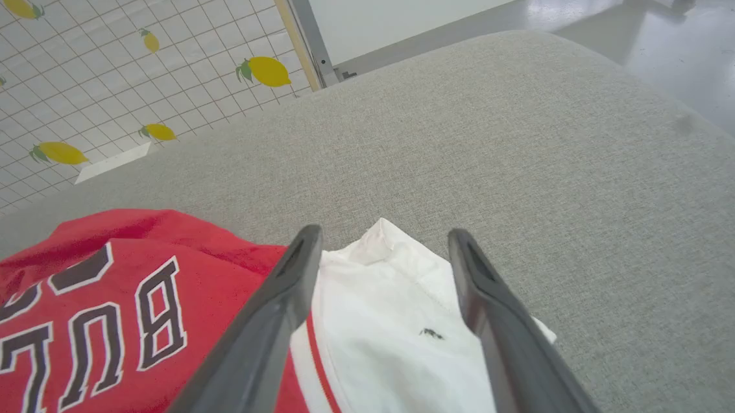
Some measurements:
### How far is the point at (x=669, y=362) from where the picture was taken? Tell me briefly.
It's about 14.3 cm away.

### How far is the point at (x=171, y=268) from where the picture was taken? Tell me briefly.
It's about 20.8 cm away.

### How far is the point at (x=211, y=270) from where the picture was taken? Tell me briefly.
It's about 21.0 cm away.

### How far is the point at (x=643, y=408) from where the picture was taken? Tell me briefly.
It's about 13.4 cm away.

### How far is the point at (x=292, y=181) from where the picture was taken? Tell me briefly.
It's about 26.8 cm away.

